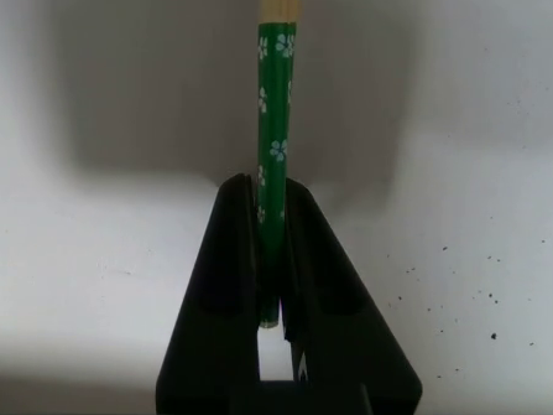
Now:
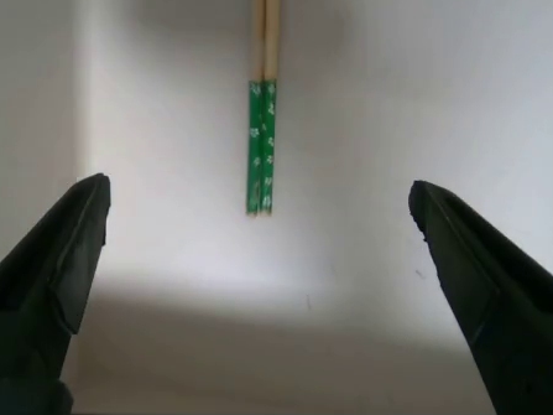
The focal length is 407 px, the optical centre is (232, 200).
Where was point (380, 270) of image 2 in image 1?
[438, 340]
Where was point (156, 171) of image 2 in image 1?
[53, 203]
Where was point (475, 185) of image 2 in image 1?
out of view
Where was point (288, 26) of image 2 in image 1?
out of view
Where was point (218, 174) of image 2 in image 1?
[168, 204]
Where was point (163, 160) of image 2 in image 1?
[64, 183]
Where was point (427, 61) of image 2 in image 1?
out of view
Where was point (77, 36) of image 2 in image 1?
out of view
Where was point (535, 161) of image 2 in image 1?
out of view
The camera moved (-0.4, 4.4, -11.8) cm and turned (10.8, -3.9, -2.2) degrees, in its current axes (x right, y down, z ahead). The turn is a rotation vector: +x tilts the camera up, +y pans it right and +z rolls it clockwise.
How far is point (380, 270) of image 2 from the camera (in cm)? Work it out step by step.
Same point in image 1: (438, 340)
Lens distortion: small
With the camera's turn undone = (438, 340) rotated by (-10.8, 3.9, 2.2) degrees = (488, 451)
Parallax in y = 451 − 270 = 181 px
Pixels from centre = 451 − 200 = 251 px
Depth = (focal length × move down − pixels from centre × move ahead) ÷ parallax = (407 × 4.4 − 251 × (-11.8)) ÷ 181 = (1790.8 − (-2961.8)) ÷ 181 = 4752.6 ÷ 181 = 26.3 cm
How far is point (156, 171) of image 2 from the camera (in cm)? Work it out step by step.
Same point in image 1: (53, 203)
Lens distortion: small
With the camera's turn undone = (53, 203) rotated by (-10.8, 3.9, 2.2) degrees = (81, 273)
Parallax in y = 273 − 171 = 102 px
Pixels from centre = 273 − 200 = 73 px
Depth = (focal length × move down − pixels from centre × move ahead) ÷ parallax = (407 × 4.4 − 73 × (-11.8)) ÷ 102 = (1790.8 − (-861.4)) ÷ 102 = 2652.2 ÷ 102 = 26.0 cm
